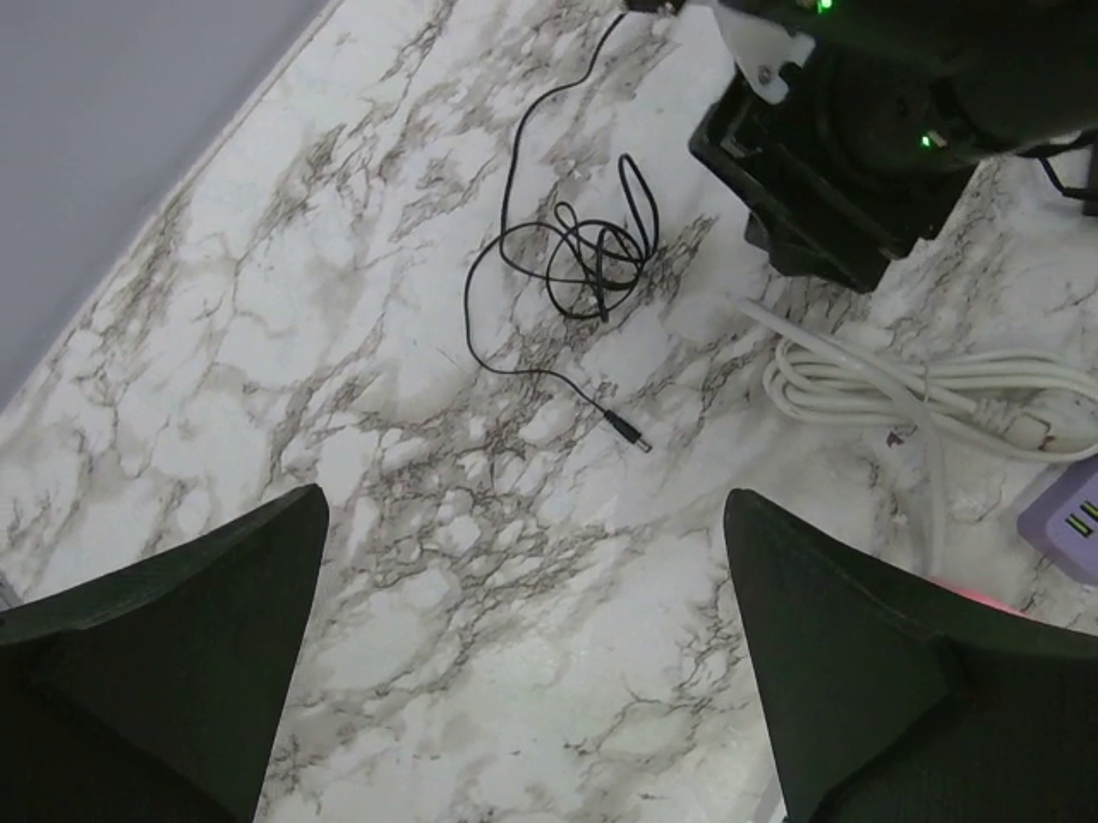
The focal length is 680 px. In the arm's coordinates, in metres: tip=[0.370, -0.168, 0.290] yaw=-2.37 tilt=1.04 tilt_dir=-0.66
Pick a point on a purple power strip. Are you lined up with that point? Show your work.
Purple power strip: pixel (1057, 523)
Going straight down, the gripper lands at: (646, 514)
Gap right in the picture ≈ 0.211 m
Gap up in the picture ≈ -0.007 m
Picture right, in the arm's axes = (cos(yaw), sin(yaw)) = (cos(-2.37), sin(-2.37)) = (-0.717, -0.697)
Picture up, in the arm's axes = (-sin(yaw), cos(yaw)) = (0.697, -0.717)
Move = gap right · picture right + gap up · picture up = 0.211 · (-0.717, -0.697) + (-0.007) · (0.697, -0.717) = (-0.156, -0.142) m
Target = tip + move = (0.370, -0.168) + (-0.156, -0.142) = (0.214, -0.310) m
Length of the move = √((-0.156)² + (-0.142)²) = 0.211 m
Lined up (within 0.02 m)? 0.211 ≥ 0.02, so no
